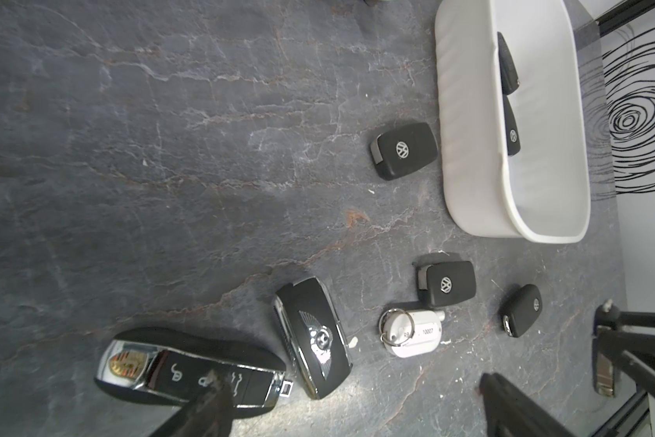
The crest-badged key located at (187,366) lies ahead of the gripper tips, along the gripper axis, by 0.02 metres.
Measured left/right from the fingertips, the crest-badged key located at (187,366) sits 0.08 metres left.
